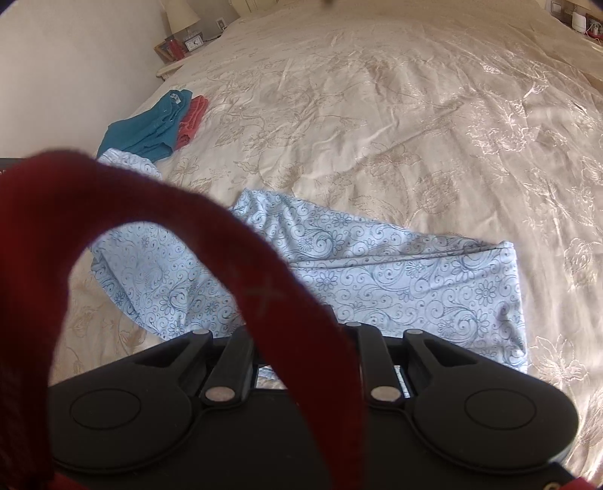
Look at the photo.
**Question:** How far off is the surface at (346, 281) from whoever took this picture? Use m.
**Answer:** Roughly 0.254 meters.

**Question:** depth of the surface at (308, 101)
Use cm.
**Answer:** Depth: 45.3 centimeters.

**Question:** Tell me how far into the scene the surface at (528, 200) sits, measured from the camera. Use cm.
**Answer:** Approximately 24.0 centimeters.

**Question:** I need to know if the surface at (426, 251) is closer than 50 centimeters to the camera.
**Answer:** yep

